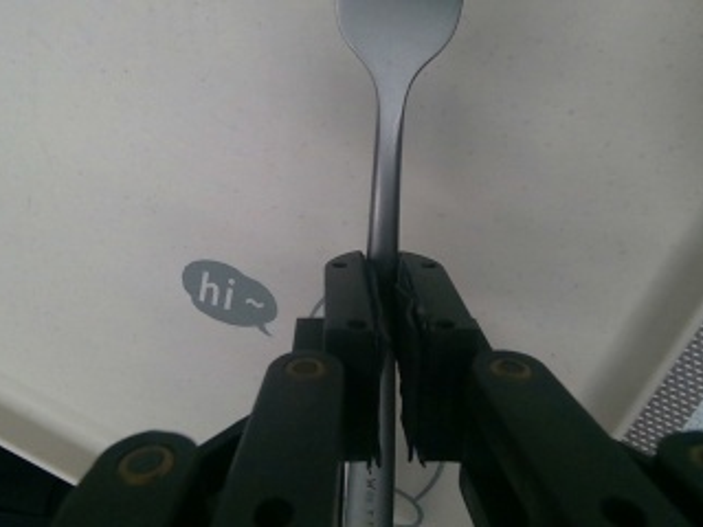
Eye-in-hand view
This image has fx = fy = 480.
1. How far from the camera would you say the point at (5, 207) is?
0.160 m from the camera.
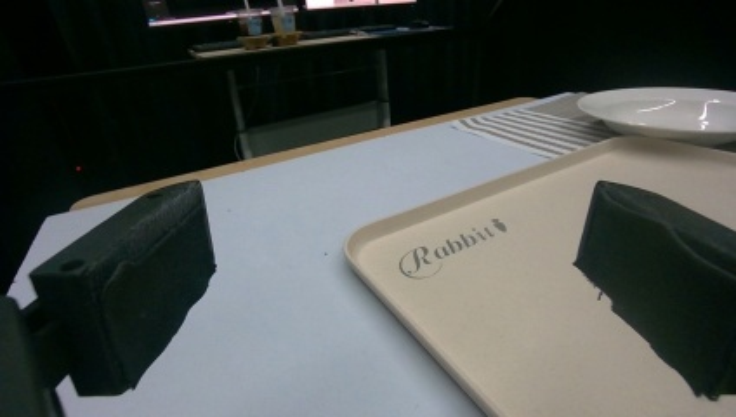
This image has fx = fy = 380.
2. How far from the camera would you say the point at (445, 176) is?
0.406 m from the camera.
